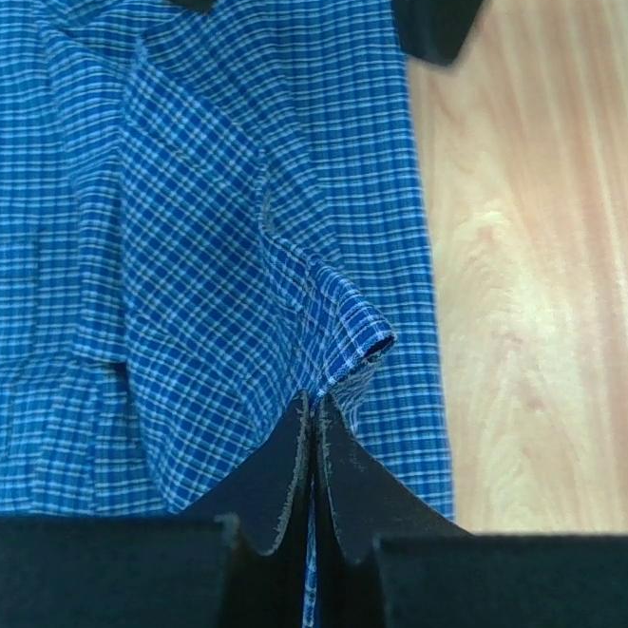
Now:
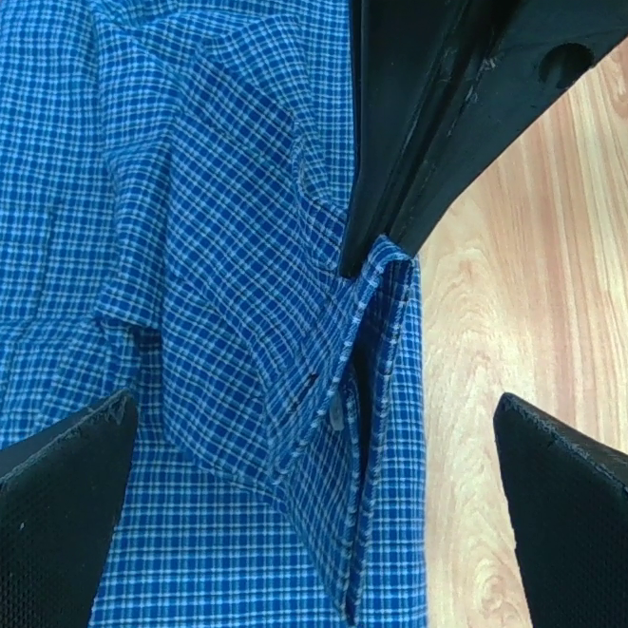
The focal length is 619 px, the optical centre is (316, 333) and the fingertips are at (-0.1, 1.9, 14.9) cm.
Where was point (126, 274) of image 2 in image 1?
[91, 310]
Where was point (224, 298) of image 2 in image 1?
[193, 333]
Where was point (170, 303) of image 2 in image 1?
[127, 339]
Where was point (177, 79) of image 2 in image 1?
[125, 80]
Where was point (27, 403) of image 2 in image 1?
[28, 447]
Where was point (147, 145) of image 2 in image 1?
[101, 161]
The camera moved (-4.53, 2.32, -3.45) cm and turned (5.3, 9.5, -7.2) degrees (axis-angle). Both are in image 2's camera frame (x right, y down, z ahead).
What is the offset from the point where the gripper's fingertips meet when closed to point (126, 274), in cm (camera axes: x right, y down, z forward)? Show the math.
In image 1: (91, 310)
Lens distortion: small
With the camera's turn undone = (91, 310) rotated by (-5.3, -9.5, 7.2) degrees = (-32, 331)
Disparity in x = -32 - 126 = -158 px
Pixels from centre = -32 - 316 = -348 px
Depth = (focal length * move right - pixels from centre * move ahead) / disparity = (619 * (-4.53) - (-348) * (-3.45)) / (-158) = (-2804.07 - 1200.6) / (-158) = -4004.67 / (-158) = 25.3 cm
Right of the camera = (x - centre x) * depth / focal length = (126 - 316) * 25.3 / 619 = -7.8 cm
Down from the camera = (y - centre y) * depth / focal length = (274 - 333) * 25.3 / 619 = -2.4 cm
Offset = (right, down, depth) - fingertips = (-7.8, -2.4, 25.3) - (-0.1, 1.9, 14.9) = (-7.7, -4.3, 10.4) cm
Between the fingers? no
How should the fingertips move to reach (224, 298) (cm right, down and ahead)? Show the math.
In image 1: (193, 333)
Lens distortion: small
With the camera's turn undone = (193, 333) rotated by (-5.3, -9.5, 7.2) degrees = (79, 369)
Disparity in x = 79 - 224 = -145 px
Pixels from centre = 79 - 316 = -237 px
Depth = (focal length * move right - pixels from centre * move ahead) / disparity = (619 * (-4.53) - (-237) * (-3.45)) / (-145) = (-2804.07 - 817.65) / (-145) = -3621.72 / (-145) = 25.0 cm
Right of the camera = (x - centre x) * depth / focal length = (224 - 316) * 25.0 / 619 = -3.7 cm
Down from the camera = (y - centre y) * depth / focal length = (298 - 333) * 25.0 / 619 = -1.4 cm
Offset = (right, down, depth) - fingertips = (-3.7, -1.4, 25.0) - (-0.1, 1.9, 14.9) = (-3.6, -3.3, 10.1) cm
Between the fingers? no
